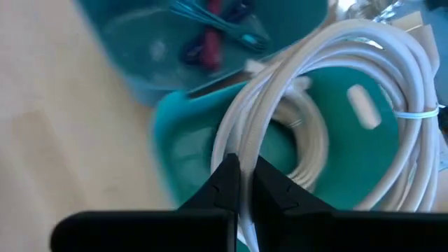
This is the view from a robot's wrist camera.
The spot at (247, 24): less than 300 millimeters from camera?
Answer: no
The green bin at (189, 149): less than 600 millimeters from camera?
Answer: yes
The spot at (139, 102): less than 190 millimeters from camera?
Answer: no
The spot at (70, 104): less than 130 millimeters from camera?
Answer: no
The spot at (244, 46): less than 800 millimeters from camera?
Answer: yes
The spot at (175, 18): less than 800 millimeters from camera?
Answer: yes
